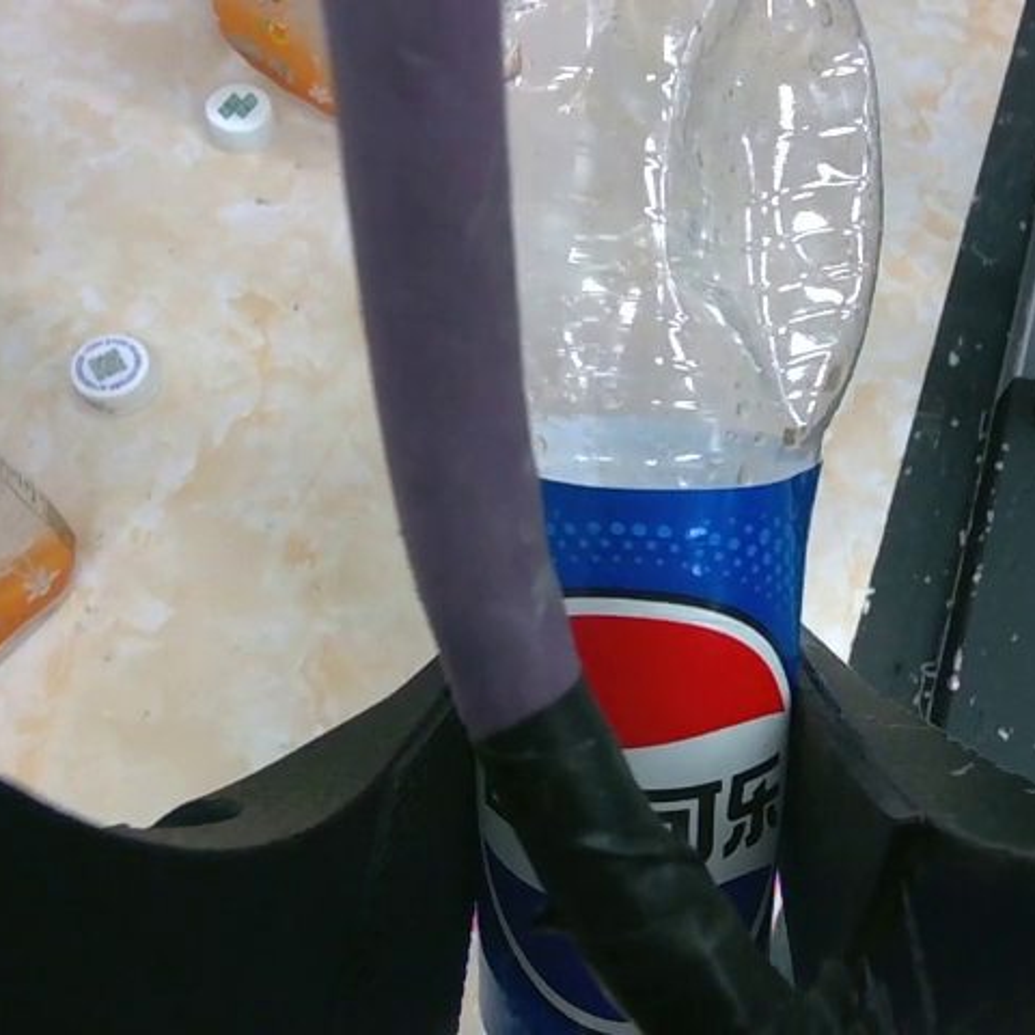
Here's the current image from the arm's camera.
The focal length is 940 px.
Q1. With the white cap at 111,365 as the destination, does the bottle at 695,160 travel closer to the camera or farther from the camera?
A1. Farther.

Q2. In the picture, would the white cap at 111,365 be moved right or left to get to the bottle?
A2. Right.

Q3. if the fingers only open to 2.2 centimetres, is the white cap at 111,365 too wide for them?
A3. Yes.

